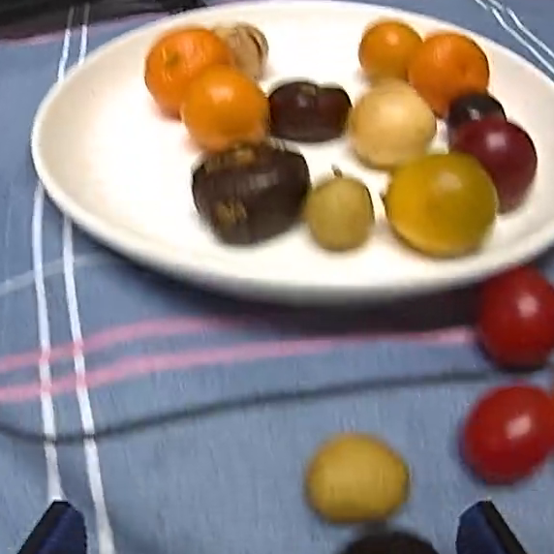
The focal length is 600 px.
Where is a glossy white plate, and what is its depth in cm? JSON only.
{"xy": [115, 192], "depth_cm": 24.2}
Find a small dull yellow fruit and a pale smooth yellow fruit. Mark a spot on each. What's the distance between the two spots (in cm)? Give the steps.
Small dull yellow fruit: pixel (354, 477), depth ≈ 15.2 cm
Pale smooth yellow fruit: pixel (391, 124), depth ≈ 23.2 cm
Gap across the image ≈ 13.0 cm
Depth gap = 23.2 - 15.2 = 8.0 cm
Distance = √(gap across the image² + depth gap²) = √(13.0² + 8.0²) = 15.3 cm
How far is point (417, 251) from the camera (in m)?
0.218
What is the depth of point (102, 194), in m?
0.237
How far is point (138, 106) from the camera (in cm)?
28.5
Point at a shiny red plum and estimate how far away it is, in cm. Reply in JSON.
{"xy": [498, 150], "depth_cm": 21.2}
